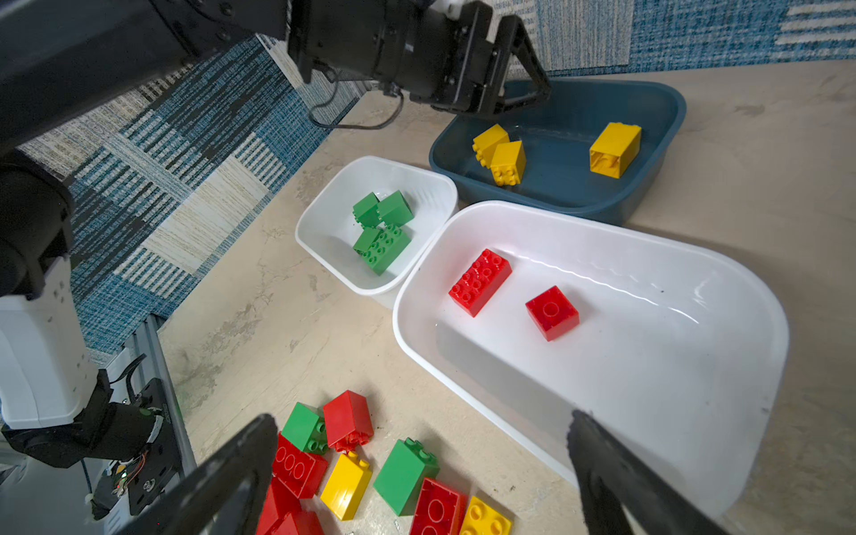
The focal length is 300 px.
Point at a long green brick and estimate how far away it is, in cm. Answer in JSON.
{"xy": [411, 465], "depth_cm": 24.3}
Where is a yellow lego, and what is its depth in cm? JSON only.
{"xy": [613, 151], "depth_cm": 30.6}
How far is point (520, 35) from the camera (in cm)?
22.6
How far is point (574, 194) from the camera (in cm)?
33.9
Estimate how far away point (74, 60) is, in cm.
17.0
